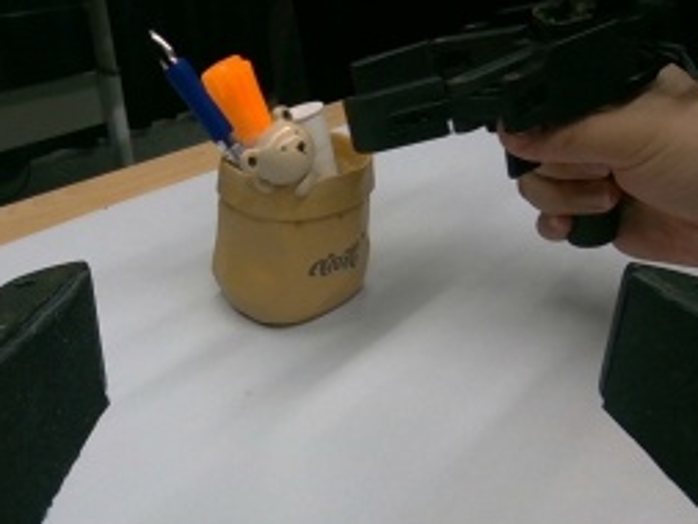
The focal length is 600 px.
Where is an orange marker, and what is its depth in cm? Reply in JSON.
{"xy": [230, 78], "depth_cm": 27.7}
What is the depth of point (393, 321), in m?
0.317
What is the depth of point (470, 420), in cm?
25.8
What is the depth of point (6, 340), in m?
0.075
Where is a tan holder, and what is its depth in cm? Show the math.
Location: (291, 257)
Endpoints: (218, 223), (364, 232)
Span in the image = √((364 - 218)² + (232 - 223)²) = 146 px
Actual span ≈ 7.3 cm
Depth = focal length · actual span / span in the image = 600 · 7.3 / 146 = 30.0 cm
